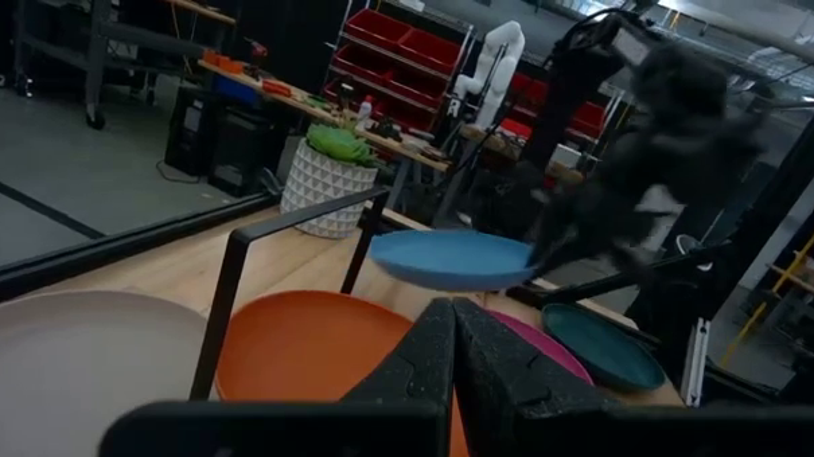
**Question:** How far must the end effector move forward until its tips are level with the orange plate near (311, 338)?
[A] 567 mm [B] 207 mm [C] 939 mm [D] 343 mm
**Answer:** [B]

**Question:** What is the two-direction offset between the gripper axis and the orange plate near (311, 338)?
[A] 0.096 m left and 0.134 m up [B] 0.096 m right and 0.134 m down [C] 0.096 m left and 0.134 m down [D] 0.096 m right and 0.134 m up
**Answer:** [C]

